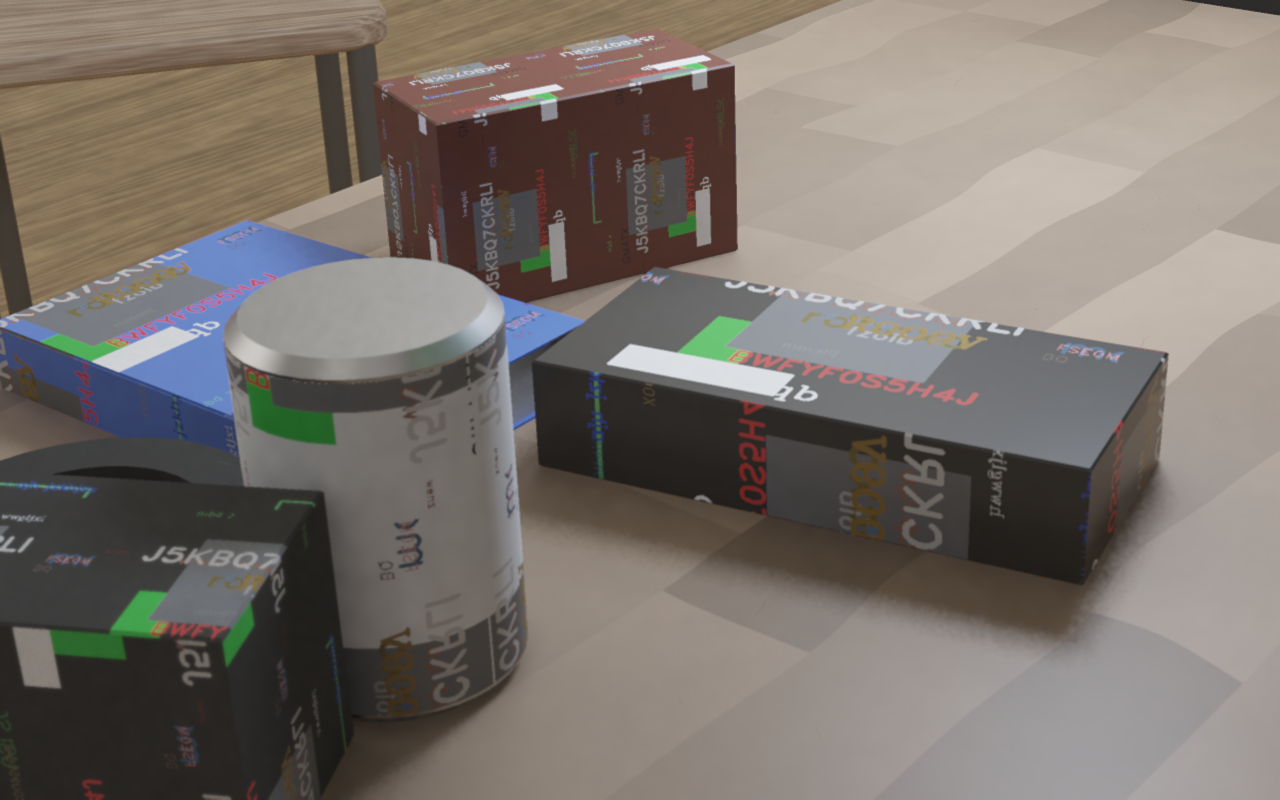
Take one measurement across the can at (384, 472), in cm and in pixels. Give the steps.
Actual size ≈ 12.7 cm
Edges: (354, 259), (419, 718)
Size in the image = √((419 − 354)² + (718 − 259)²) = 464 px
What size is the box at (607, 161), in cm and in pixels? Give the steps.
Actual size ≈ 14.6 cm
Edges: (385, 204), (735, 138)
Size in the image = √((735 − 385)² + (204 − 138)²) = 356 px
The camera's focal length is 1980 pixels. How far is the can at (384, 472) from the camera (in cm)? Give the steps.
Depth = focal length × actual size ÷ size in the image = 1980 × 12.7 ÷ 464 = 54.2 cm
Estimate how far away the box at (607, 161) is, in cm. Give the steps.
Depth = focal length × actual size ÷ size in the image = 1980 × 14.6 ÷ 356 = 81.2 cm
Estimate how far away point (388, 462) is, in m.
0.503
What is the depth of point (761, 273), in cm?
81.5
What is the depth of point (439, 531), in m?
0.517
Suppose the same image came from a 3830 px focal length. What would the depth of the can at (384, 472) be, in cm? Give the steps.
Depth = focal length × actual size ÷ size in the image = 3830 × 12.7 ÷ 464 = 104.8 cm
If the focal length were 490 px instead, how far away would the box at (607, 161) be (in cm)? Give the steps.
Depth = focal length × actual size ÷ size in the image = 490 × 14.6 ÷ 356 = 20.1 cm
